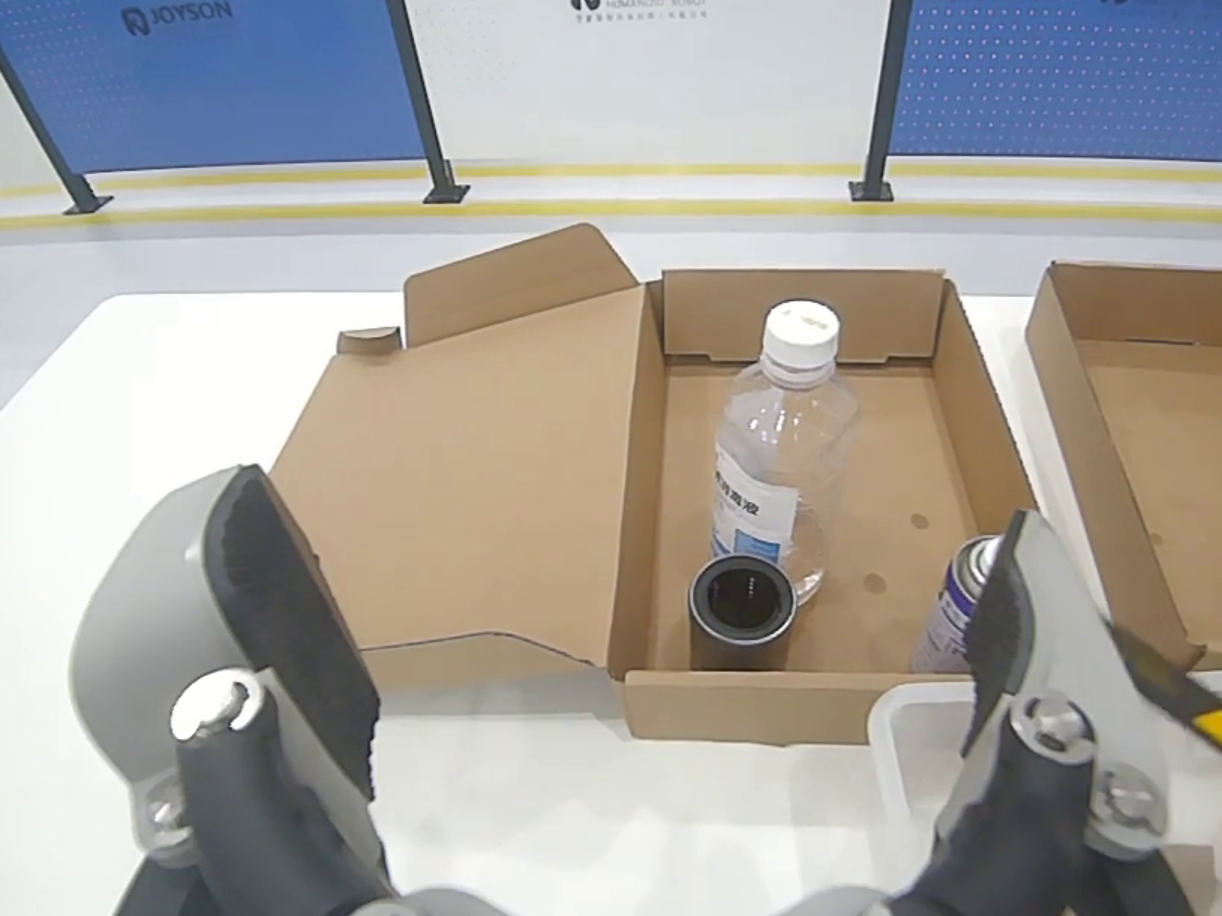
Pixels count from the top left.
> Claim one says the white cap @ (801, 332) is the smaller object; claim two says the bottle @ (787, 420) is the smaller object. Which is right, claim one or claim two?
claim one
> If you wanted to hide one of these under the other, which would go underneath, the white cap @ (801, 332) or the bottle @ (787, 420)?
the white cap
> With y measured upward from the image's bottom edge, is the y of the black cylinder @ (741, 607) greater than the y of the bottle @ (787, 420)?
no
